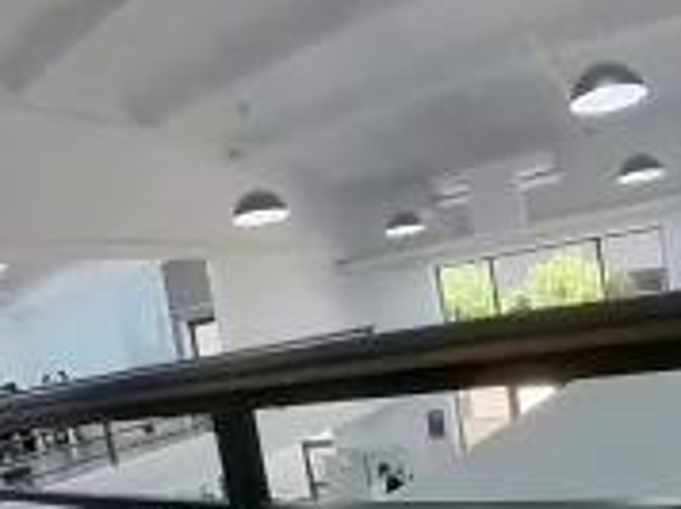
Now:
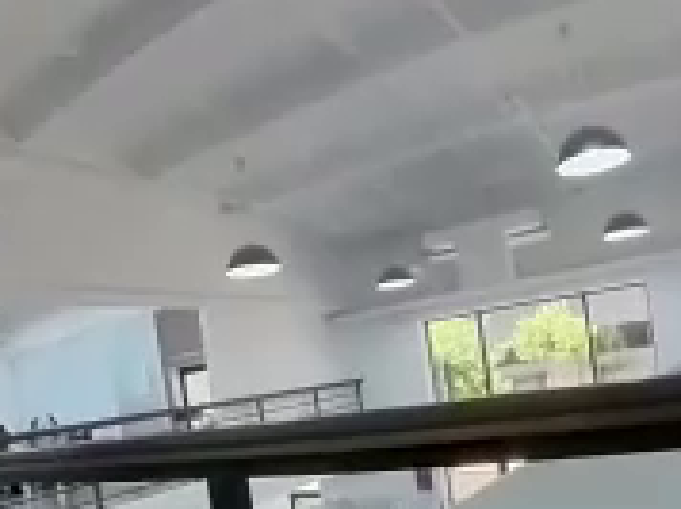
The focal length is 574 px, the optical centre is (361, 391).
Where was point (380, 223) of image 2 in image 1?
[389, 168]
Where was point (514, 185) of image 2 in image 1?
[526, 126]
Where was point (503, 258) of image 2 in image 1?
[514, 202]
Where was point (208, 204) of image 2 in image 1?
[213, 151]
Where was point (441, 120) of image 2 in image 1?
[450, 60]
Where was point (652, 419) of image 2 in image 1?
out of view
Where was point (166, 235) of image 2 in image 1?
[170, 184]
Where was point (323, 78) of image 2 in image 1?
[327, 18]
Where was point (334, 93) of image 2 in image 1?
[339, 33]
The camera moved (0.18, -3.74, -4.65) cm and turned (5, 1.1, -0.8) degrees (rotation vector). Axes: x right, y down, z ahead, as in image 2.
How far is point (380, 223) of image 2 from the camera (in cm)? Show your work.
Same point in image 1: (389, 168)
Lens distortion: too large to triangulate
Estimated depth ≈ 660.8 cm
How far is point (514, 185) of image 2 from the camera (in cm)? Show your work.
Same point in image 1: (526, 126)
Lens distortion: too large to triangulate
Estimated depth ≈ 620.7 cm
